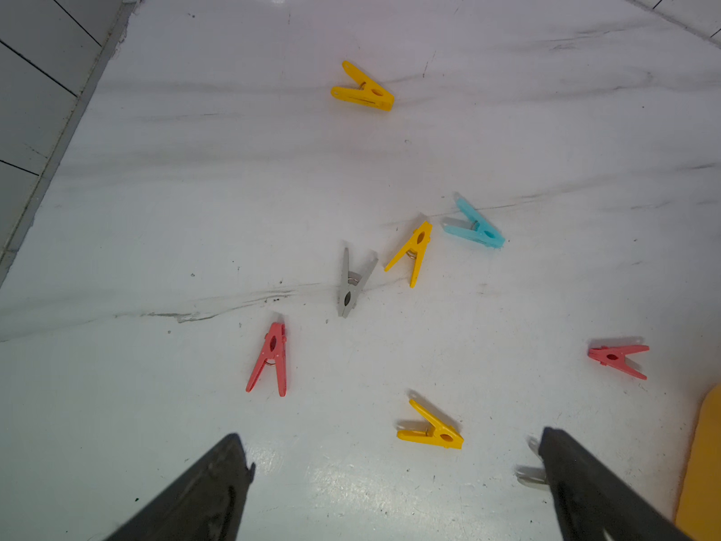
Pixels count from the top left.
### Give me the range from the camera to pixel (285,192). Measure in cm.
That's 27.6 cm.

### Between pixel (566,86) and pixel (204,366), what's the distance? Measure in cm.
42.1 cm

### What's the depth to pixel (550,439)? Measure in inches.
I'd estimate 3.3 in.

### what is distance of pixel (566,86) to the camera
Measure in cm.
29.2 cm from the camera.

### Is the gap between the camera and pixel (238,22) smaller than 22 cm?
no

